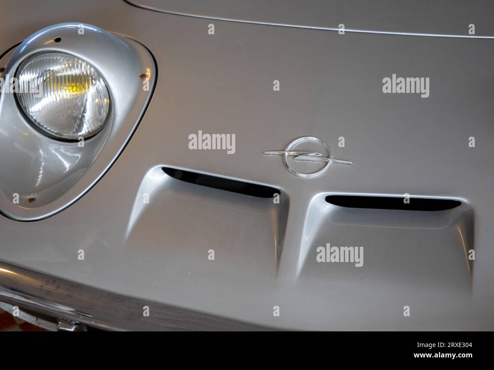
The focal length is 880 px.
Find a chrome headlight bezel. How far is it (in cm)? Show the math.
Pixel: (59, 83)
Edges: (16, 67), (107, 122)
Size in the image = √((107 - 16)² + (122 - 67)²) = 106 px
Physical size ≈ 17.3 cm
Distance = focal length × physical size / size in the image = 880 × 17.3 / 106 = 143.6 cm
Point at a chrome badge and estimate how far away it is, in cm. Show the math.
Pixel: (309, 156)
Edges: (262, 152), (352, 163)
Size in the image = √((352 - 262)² + (163 - 152)²) = 91 px
Physical size ≈ 13.9 cm
Distance = focal length × physical size / size in the image = 880 × 13.9 / 91 = 134.4 cm
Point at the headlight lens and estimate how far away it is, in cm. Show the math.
Pixel: (63, 94)
Edges: (21, 64), (103, 125)
Size in the image = √((103 - 21)² + (125 - 64)²) = 102 px
Physical size ≈ 16.8 cm
Distance = focal length × physical size / size in the image = 880 × 16.8 / 102 = 144.9 cm
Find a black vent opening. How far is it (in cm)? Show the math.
Pixel: (392, 202)
Edges: (325, 200), (459, 204)
Size in the image = √((459 - 325)² + (204 - 200)²) = 134 px
Physical size ≈ 20.6 cm
Distance = focal length × physical size / size in the image = 880 × 20.6 / 134 = 135.3 cm
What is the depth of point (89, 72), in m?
1.420
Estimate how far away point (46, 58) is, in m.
1.417
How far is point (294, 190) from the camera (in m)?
1.341
